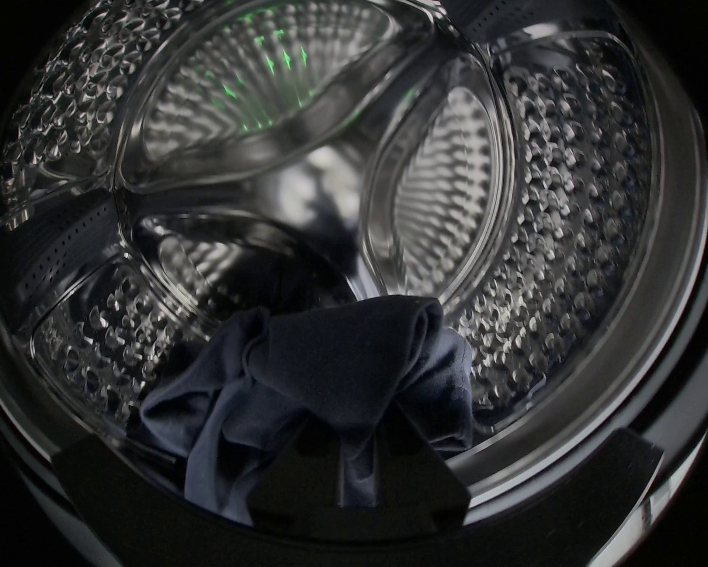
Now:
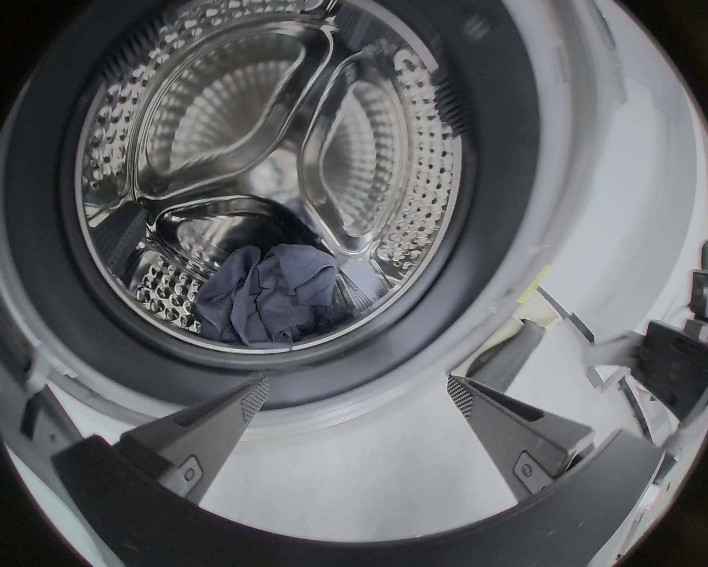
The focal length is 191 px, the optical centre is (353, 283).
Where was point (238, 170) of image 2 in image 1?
[259, 173]
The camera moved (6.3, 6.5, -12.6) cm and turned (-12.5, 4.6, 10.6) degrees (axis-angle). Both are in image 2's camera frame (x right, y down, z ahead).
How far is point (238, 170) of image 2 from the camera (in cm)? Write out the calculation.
Same point in image 1: (259, 173)
Lens distortion: too large to triangulate
Depth by eye ~ 24.3 cm
